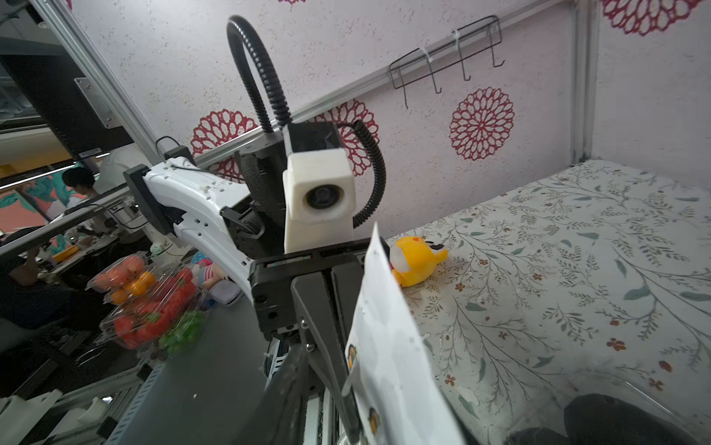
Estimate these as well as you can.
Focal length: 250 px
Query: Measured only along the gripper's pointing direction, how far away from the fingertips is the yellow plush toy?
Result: Approximately 33.6 cm.
